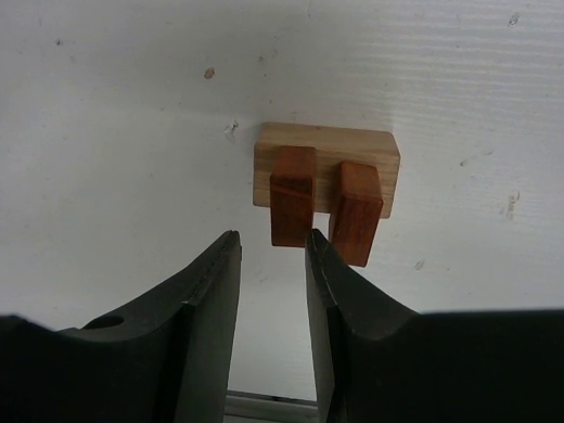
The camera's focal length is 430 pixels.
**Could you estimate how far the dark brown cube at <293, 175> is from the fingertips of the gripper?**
roughly 0.023 meters

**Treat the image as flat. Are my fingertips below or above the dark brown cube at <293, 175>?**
below

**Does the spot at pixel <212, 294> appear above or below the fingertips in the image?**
below

